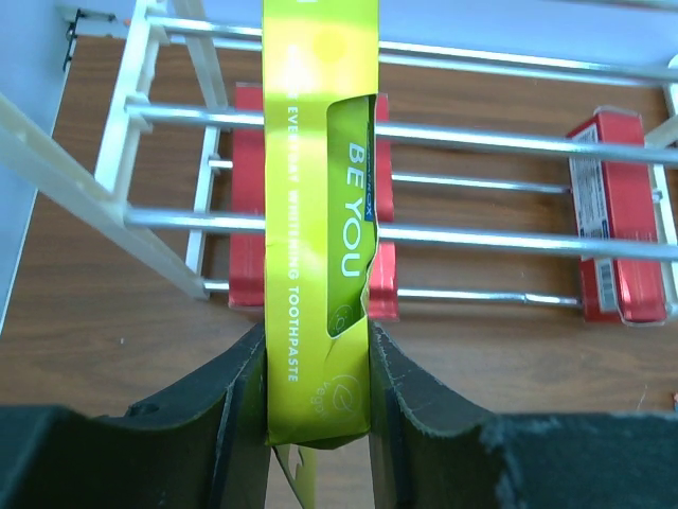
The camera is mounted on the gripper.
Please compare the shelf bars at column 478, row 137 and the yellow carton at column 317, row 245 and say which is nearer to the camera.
the yellow carton
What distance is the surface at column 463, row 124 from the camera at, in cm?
about 44.9 cm
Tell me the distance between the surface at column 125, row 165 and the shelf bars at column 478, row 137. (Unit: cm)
about 18.3 cm
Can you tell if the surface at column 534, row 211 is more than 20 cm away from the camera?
yes
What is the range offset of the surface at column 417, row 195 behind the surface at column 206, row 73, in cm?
about 8.8 cm
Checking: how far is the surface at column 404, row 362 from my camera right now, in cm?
about 10.0 cm
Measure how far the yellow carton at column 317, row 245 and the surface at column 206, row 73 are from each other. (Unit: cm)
about 28.2 cm
